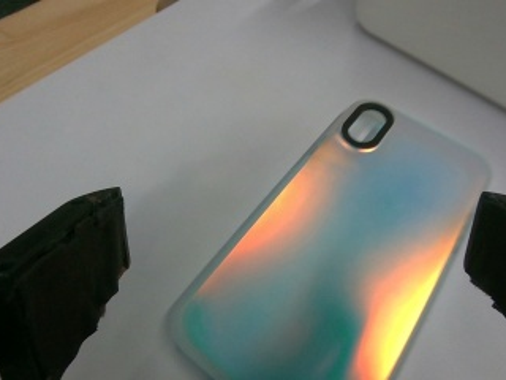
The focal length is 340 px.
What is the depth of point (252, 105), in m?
0.182
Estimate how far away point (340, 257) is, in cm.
14.3
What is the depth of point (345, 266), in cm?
14.1
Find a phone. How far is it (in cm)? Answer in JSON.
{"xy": [299, 307], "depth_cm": 13.2}
